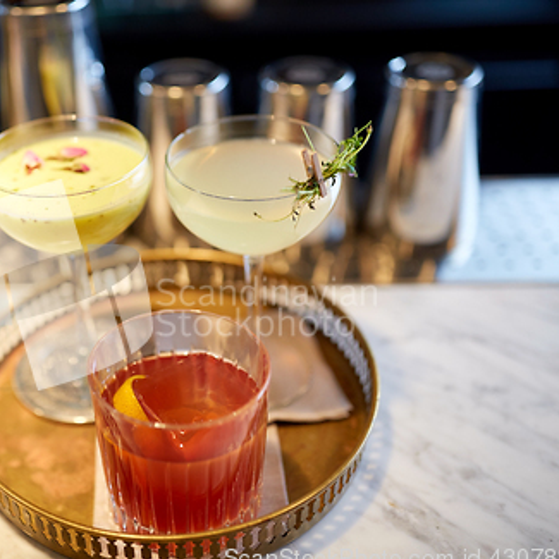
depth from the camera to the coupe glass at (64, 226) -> ~585 mm.
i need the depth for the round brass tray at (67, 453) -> ~589 mm.
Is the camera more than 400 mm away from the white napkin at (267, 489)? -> Yes.
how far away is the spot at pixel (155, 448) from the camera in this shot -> ~507 mm.
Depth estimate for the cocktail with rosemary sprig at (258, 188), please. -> ~600 mm.
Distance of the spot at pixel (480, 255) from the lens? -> ~729 mm.
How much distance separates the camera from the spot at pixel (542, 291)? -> ~686 mm.
